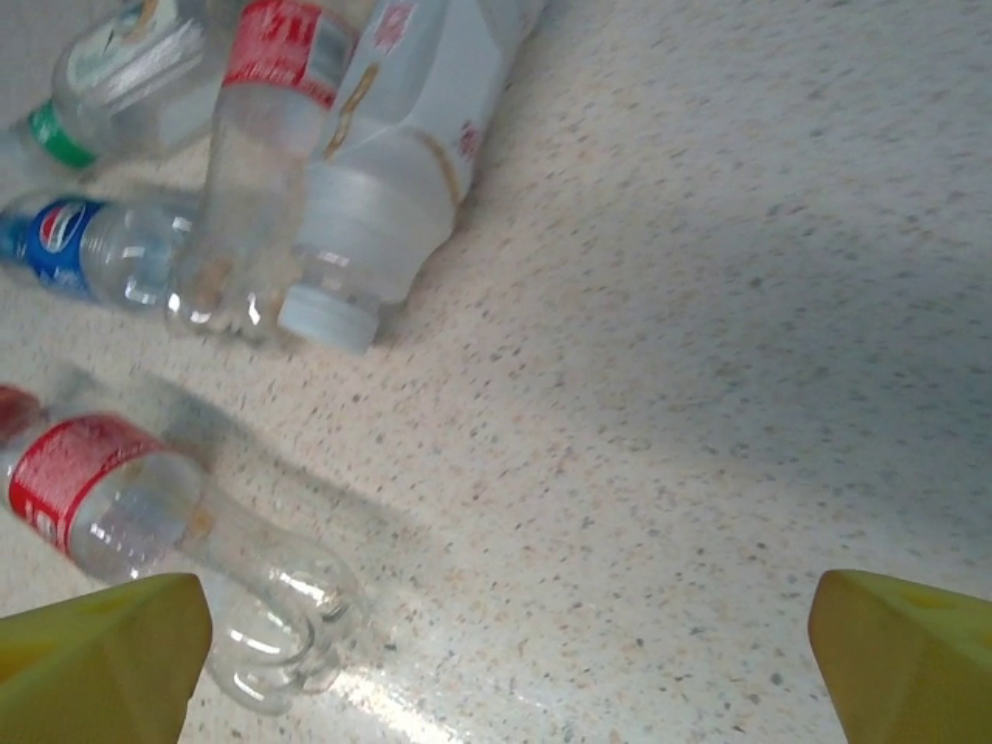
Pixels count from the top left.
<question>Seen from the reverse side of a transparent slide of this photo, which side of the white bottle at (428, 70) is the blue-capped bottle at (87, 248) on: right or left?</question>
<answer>Right</answer>
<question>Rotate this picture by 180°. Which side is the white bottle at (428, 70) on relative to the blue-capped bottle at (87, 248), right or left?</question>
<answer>Left</answer>
